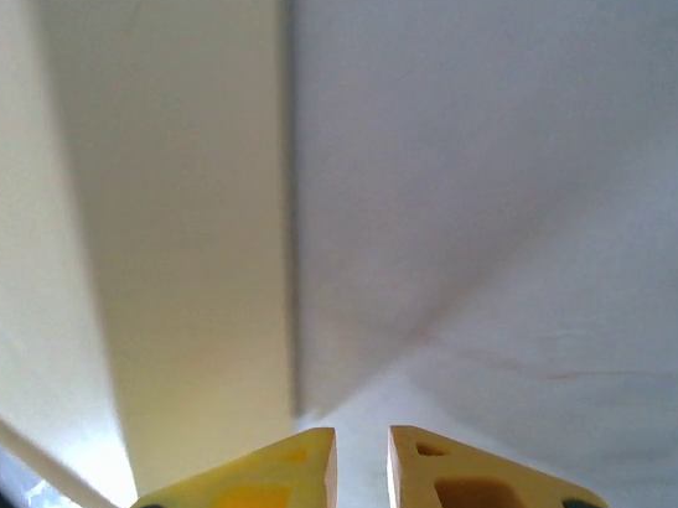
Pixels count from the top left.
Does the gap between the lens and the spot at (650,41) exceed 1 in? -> yes
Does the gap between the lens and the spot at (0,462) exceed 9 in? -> yes
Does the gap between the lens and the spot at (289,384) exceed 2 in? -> yes
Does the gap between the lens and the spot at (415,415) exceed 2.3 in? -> yes
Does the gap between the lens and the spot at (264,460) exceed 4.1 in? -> no
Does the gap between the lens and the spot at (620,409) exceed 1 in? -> yes
